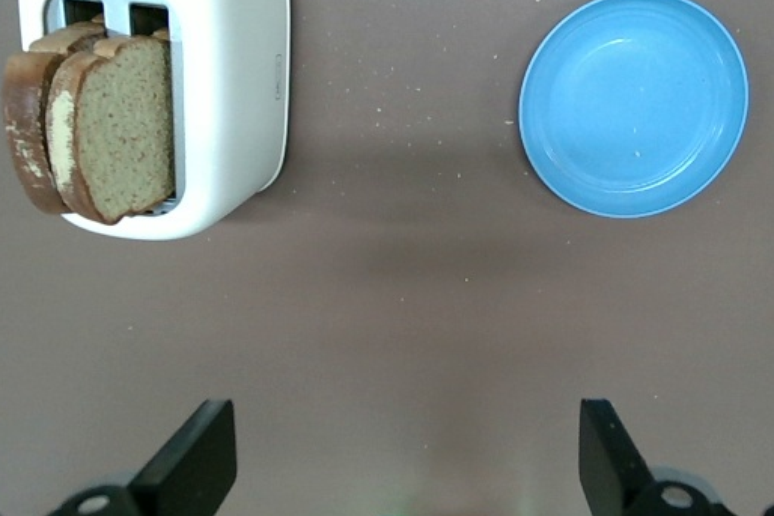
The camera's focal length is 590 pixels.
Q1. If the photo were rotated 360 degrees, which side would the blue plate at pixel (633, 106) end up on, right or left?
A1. Right

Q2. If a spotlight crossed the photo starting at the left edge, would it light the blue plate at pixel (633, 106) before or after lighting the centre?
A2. After

